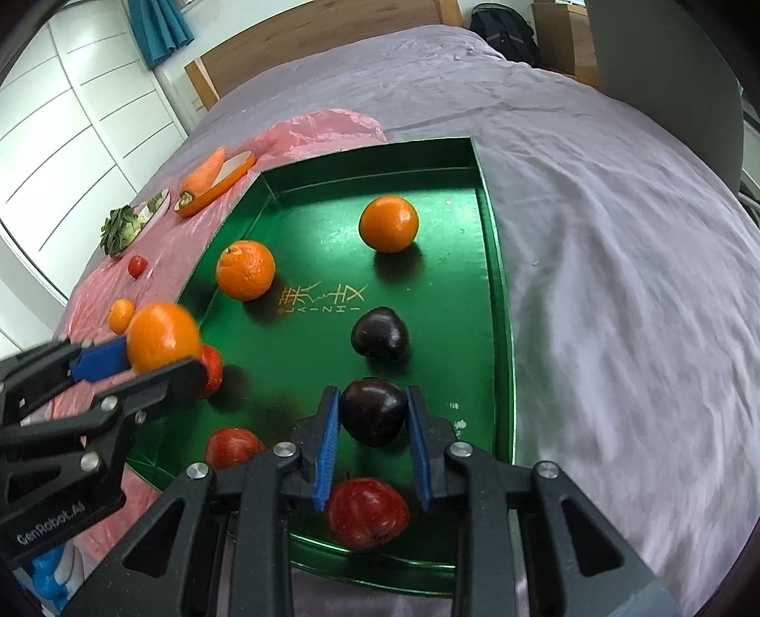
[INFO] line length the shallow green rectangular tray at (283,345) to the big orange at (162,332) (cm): 8.3
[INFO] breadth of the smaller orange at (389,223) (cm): 3.8
